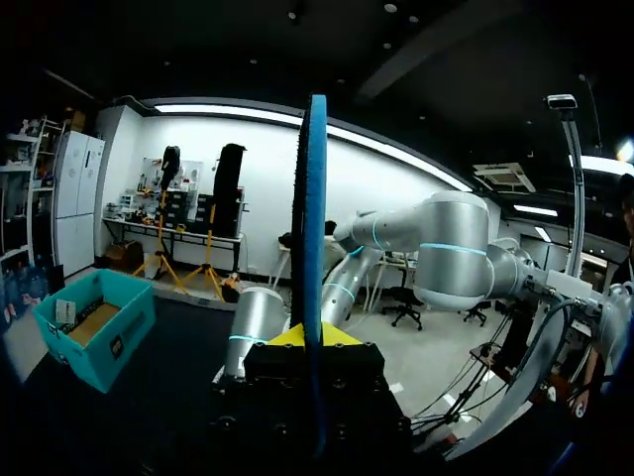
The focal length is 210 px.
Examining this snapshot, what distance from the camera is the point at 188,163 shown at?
100.90 inches

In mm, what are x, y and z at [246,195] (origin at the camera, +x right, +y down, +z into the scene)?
(-998, -684, 2865)

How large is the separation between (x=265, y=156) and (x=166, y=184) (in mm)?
1491

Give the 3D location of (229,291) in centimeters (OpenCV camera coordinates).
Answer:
(-94.5, 52.7, 213.1)

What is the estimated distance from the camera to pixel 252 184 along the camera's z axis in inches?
112.69

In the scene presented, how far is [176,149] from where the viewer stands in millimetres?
1975

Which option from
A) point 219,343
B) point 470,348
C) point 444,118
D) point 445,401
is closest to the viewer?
point 219,343

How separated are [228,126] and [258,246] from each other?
6.321ft

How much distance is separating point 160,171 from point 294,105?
2.27m

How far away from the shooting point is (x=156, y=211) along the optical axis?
90.74 inches

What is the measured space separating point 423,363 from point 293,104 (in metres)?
3.60

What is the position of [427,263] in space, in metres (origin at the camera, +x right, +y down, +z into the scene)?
(0.171, 0.031, 0.286)

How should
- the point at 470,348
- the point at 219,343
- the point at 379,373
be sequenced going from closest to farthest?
1. the point at 379,373
2. the point at 219,343
3. the point at 470,348

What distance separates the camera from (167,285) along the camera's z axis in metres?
2.22

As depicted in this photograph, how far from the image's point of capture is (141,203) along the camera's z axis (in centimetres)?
241.3

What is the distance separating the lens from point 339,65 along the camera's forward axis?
6.682 feet

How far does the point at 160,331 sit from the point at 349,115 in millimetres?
3263

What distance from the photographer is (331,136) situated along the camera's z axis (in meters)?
3.01

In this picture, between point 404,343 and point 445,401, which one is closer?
point 445,401

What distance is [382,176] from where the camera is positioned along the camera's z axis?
10.941 ft

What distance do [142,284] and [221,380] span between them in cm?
49.8

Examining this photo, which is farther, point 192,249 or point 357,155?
point 357,155

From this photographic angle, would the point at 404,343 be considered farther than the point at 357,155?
No
